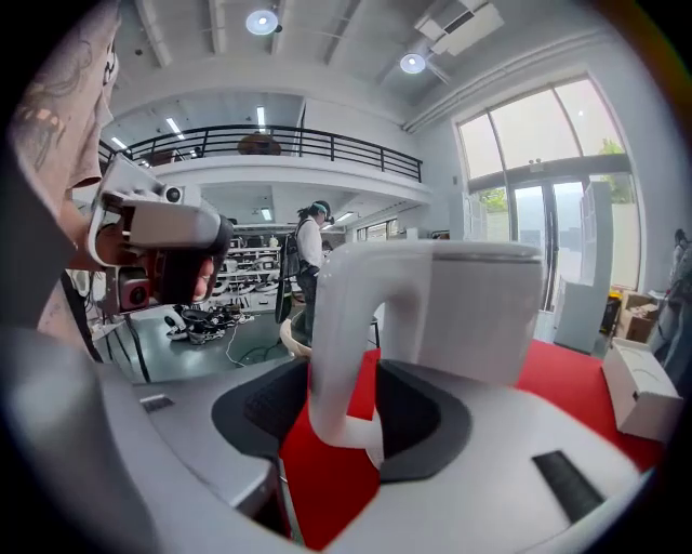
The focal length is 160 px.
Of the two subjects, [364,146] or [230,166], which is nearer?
[230,166]

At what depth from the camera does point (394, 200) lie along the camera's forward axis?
3578 millimetres

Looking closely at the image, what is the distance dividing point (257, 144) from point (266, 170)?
0.74m

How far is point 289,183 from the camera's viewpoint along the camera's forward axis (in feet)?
7.88

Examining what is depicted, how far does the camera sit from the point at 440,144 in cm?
275.4

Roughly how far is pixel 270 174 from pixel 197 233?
2920mm

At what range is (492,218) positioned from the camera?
2471 mm

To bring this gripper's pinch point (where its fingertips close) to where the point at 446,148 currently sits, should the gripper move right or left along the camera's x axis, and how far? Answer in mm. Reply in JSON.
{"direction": "right", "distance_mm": 2158}

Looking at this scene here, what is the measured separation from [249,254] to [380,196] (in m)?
2.75

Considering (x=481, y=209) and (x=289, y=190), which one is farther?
(x=289, y=190)

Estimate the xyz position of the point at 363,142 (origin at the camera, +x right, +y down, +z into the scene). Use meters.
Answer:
(0.343, -2.731, 2.760)

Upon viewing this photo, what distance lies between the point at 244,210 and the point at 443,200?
4629 millimetres

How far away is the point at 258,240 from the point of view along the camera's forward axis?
2409 mm

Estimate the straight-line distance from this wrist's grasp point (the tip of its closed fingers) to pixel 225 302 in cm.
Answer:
296.8

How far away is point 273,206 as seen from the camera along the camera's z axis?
11.671 feet

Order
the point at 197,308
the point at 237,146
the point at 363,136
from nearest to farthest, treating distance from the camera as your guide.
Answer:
the point at 197,308 → the point at 237,146 → the point at 363,136

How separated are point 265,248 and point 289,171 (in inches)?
51.87

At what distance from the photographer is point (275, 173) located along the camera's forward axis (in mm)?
2245

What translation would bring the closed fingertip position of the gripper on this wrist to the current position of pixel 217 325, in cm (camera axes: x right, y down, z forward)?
(-154.9, 53.7, 151.2)

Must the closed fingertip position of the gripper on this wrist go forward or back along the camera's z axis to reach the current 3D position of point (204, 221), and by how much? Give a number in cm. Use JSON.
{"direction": "back", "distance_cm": 3.8}

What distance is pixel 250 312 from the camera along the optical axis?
7.723 feet

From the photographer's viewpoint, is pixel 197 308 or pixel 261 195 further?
pixel 261 195

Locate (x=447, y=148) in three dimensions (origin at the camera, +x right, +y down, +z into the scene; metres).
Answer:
(2.160, -2.754, 2.650)

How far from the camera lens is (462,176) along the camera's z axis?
8.307 ft

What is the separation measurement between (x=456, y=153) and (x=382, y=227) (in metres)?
2.87

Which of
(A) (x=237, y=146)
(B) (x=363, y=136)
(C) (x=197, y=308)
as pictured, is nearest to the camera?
(C) (x=197, y=308)

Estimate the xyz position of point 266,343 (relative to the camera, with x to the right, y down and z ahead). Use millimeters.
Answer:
(-798, 668, 1453)
